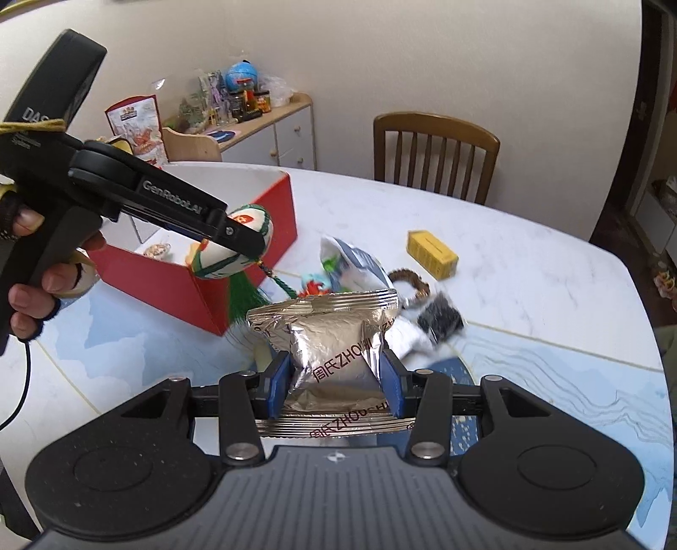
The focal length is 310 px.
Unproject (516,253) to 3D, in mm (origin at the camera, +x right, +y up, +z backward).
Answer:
(288, 46, -444)

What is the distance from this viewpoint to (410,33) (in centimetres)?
83.6

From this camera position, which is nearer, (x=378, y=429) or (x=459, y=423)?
(x=378, y=429)

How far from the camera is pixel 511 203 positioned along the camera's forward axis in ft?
3.68

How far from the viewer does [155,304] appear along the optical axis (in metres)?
0.37

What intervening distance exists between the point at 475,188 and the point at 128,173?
115.8 cm

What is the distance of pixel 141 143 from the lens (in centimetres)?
65.1

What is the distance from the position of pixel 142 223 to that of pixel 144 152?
341mm

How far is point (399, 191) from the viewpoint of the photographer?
58.3cm

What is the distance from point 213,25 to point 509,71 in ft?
3.70

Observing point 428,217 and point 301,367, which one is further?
point 428,217

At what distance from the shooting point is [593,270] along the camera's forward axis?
410 mm

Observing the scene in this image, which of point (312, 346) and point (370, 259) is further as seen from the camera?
point (370, 259)

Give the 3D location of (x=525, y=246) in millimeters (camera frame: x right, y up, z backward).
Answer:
(316, 61, -458)

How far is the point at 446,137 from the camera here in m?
0.96

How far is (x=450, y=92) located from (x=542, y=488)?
1.21 meters

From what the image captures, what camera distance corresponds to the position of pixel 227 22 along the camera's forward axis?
929mm

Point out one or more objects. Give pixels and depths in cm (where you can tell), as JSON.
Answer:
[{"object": "crinkled silver foil packet", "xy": [334, 343], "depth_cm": 13.9}, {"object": "blue mat", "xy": [571, 381], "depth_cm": 27.8}, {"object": "red cardboard box", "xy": [203, 292], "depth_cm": 29.9}, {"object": "green tassel", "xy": [246, 296], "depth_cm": 28.6}, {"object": "braided brown ring", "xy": [413, 281]}]
